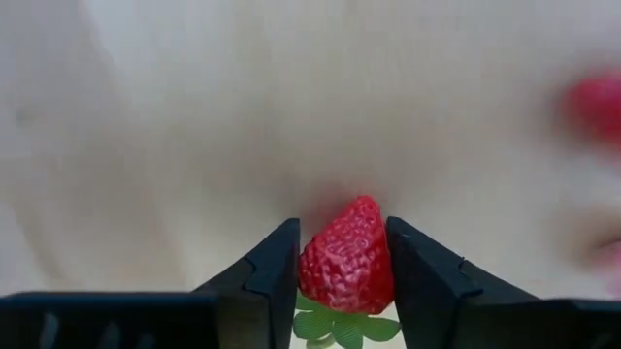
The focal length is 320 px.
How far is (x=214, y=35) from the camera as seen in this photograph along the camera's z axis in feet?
0.305

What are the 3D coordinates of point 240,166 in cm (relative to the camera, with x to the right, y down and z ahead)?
(-2.5, -0.4, 10.7)

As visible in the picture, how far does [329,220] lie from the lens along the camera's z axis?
116 millimetres

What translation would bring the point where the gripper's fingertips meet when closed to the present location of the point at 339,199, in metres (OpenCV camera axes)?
(-0.001, -0.011, 0.004)

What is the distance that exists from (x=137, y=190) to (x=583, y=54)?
6.05 inches

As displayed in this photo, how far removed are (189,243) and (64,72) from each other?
0.224 ft

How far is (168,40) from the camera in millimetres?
93

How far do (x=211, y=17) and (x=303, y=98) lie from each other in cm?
3.5

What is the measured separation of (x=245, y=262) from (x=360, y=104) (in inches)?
2.40

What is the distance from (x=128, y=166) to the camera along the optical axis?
106 millimetres

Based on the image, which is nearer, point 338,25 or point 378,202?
point 338,25

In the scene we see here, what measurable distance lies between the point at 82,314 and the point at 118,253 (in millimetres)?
96

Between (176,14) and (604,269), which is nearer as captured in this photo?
(176,14)

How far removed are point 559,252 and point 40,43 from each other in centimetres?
19.5

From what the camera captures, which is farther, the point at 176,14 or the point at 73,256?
the point at 73,256

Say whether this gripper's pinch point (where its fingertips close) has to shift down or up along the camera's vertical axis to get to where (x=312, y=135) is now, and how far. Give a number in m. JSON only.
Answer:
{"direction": "up", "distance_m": 0.033}

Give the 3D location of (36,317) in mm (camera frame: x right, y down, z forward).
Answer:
(-31, 16, 35)

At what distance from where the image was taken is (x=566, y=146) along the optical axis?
10.9cm

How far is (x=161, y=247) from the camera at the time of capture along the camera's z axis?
4.62 inches

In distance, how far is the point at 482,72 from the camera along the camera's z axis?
0.325ft

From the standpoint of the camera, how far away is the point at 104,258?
11.8 cm

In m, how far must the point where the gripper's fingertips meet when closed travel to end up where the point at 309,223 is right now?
0.014

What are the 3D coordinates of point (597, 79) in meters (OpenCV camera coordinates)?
(0.092, -0.032, 0.101)

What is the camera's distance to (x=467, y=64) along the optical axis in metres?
0.098

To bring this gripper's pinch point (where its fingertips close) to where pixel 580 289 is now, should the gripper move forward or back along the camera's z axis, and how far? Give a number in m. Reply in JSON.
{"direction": "forward", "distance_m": 0.022}
